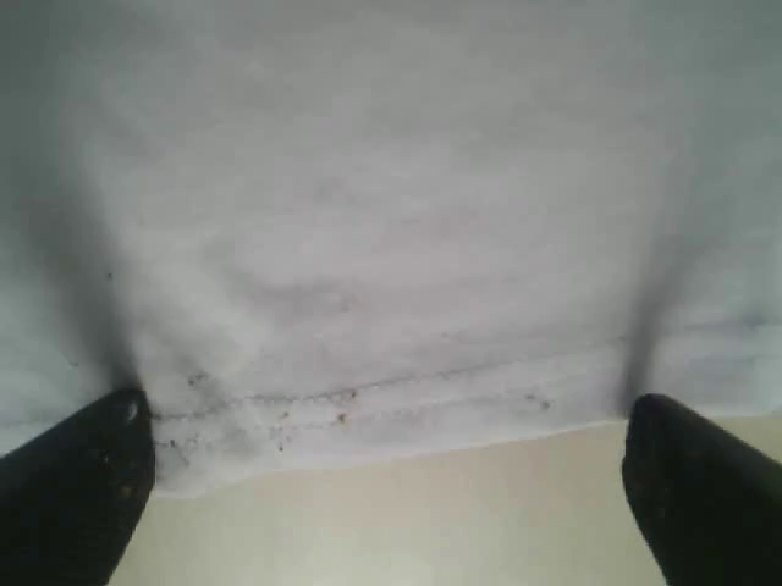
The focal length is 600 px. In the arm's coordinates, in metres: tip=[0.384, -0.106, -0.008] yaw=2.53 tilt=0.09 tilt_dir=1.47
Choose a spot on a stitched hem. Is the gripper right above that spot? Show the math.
Stitched hem: pixel (368, 409)
Going straight down, the gripper lands at: (383, 380)
Offset right in the picture: about -0.003 m
Offset up in the picture: about -0.007 m
Picture right, in the arm's axes = (cos(yaw), sin(yaw)) = (cos(2.53), sin(2.53)) = (-0.819, 0.574)
Picture up, in the arm's axes = (-sin(yaw), cos(yaw)) = (-0.574, -0.819)
Move = offset right * picture right + offset up * picture up = -0.003 * (-0.819, 0.574) + (-0.007) * (-0.574, -0.819) = (0.006, 0.004) m
Target = tip + move = (0.384, -0.106) + (0.006, 0.004) = (0.390, -0.102) m
Length of the move = sqrt(0.006^2 + 0.004^2) = 0.007 m
Lined up (within 0.02 m)? 0.007 < 0.02, so yes
